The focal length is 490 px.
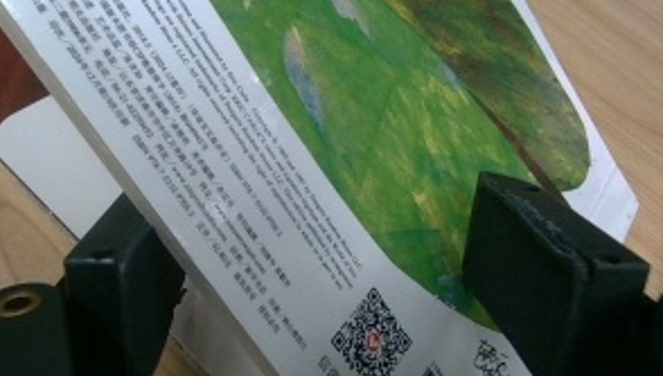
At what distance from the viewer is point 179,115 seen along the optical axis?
79 millimetres

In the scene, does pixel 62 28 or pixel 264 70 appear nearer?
pixel 62 28

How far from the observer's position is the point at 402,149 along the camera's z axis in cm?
10.9

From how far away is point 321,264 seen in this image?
0.090m

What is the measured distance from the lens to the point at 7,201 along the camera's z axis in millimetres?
112

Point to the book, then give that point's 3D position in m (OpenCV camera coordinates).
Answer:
[343, 86], at (0.002, -0.021, 0.102)

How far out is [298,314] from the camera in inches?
3.37

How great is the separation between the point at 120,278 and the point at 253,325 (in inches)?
0.97

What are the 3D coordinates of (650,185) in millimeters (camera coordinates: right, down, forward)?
(118, -1, 196)

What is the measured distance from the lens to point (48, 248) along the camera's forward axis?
4.32 inches

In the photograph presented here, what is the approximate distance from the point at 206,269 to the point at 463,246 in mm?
53

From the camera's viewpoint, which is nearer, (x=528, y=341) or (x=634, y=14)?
(x=528, y=341)

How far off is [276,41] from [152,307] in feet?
0.177

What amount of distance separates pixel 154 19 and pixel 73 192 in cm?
6.2

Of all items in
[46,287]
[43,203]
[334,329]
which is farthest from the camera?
[43,203]

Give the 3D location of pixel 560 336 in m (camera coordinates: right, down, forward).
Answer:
(0.031, 0.021, 0.071)

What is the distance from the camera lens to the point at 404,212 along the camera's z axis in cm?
10.6

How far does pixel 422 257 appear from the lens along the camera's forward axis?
9.6cm
